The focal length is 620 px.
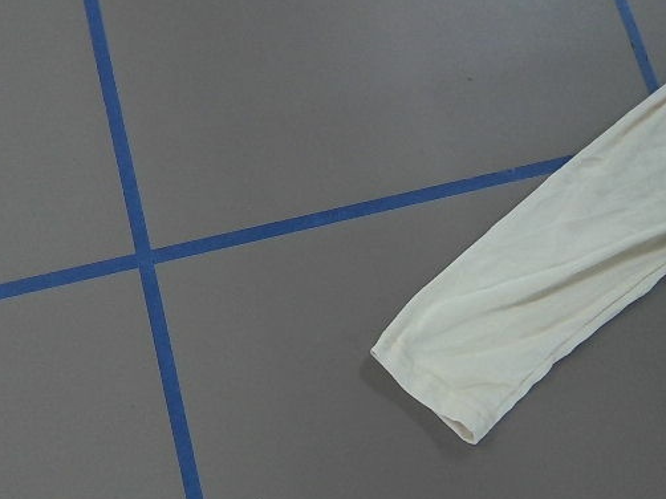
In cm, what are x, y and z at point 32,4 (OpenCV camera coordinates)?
(-21.4, -17.4, 44.8)

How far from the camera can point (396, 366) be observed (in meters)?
0.403

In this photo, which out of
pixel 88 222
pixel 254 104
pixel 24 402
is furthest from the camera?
pixel 254 104

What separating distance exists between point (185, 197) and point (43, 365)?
5.52 inches

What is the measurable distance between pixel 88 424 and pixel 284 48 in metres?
0.291

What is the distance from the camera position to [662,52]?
48.6cm

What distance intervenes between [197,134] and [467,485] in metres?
0.299

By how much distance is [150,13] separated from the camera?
455 millimetres

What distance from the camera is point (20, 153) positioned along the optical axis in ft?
1.387

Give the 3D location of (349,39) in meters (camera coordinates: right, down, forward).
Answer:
(0.012, -0.156, 0.464)

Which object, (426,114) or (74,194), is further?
(426,114)

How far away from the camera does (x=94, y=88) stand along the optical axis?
438 millimetres

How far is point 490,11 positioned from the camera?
1.575 ft

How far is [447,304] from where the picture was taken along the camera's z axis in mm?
419

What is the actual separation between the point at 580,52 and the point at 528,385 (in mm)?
262

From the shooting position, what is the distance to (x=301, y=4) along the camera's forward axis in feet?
1.532

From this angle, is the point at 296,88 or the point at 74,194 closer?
the point at 74,194

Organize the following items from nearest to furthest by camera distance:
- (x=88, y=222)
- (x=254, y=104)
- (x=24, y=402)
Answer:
(x=24, y=402) < (x=88, y=222) < (x=254, y=104)

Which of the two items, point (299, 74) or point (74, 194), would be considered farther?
point (299, 74)

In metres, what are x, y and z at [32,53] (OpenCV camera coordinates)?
(-0.210, -0.137, 0.440)

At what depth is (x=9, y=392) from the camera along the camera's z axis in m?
0.387

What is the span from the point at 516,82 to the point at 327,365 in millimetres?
256

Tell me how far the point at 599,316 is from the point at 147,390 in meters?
0.308
